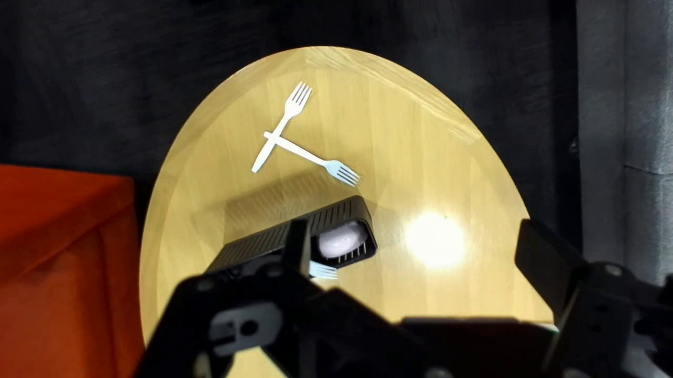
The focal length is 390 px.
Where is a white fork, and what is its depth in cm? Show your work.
Location: (337, 168)
Opposite edges: (273, 134), (357, 180)
Size in pixels = √((357 − 273)² + (180 − 134)²) = 96 px
Physical size ≈ 15.5 cm
Depth = focal length × physical size / size in pixels = 390 × 15.5 / 96 = 63.0 cm
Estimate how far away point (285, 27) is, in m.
1.008
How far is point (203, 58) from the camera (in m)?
1.024
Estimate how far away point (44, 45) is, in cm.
101.6
